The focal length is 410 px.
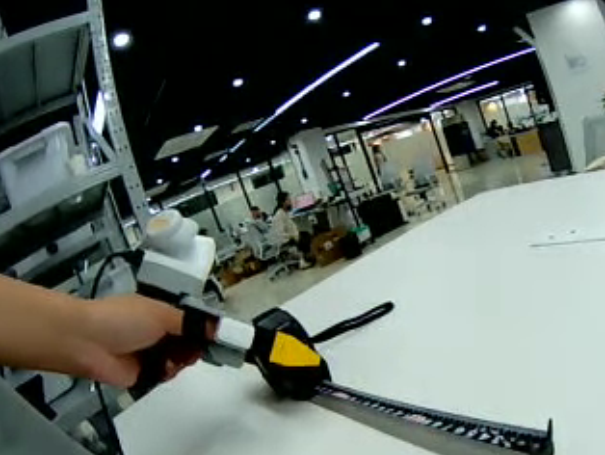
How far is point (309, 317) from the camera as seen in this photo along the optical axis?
0.639 meters

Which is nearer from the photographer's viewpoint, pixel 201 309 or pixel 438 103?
pixel 201 309

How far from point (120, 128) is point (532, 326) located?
45.93 inches

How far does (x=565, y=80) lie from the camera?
432.2 cm

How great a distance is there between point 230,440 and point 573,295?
0.368m

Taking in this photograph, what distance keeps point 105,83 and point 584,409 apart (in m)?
1.323

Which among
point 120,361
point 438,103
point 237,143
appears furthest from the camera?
point 237,143

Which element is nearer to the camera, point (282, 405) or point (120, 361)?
point (120, 361)

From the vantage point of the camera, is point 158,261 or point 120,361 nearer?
point 120,361

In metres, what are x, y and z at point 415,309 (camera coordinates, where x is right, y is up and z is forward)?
(0.137, -0.100, 0.478)

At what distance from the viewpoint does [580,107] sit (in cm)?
422.8

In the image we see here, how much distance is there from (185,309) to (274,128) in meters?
6.118

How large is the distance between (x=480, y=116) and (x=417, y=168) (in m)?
1.247

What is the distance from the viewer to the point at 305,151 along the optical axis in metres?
5.953

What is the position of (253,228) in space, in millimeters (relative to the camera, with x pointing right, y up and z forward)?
(-706, -1, 5830)

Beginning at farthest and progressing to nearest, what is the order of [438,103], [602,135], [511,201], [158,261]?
[438,103] > [602,135] > [511,201] > [158,261]

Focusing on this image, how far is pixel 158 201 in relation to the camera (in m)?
5.778

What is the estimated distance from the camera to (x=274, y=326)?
387mm

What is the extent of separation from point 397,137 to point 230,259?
295.0cm

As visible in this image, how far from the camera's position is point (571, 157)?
4.459 metres

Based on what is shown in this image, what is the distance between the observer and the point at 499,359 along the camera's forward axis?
28.5 centimetres

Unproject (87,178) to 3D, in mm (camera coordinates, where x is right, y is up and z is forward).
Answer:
(-621, 161, 1048)

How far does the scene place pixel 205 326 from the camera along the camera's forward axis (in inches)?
13.54
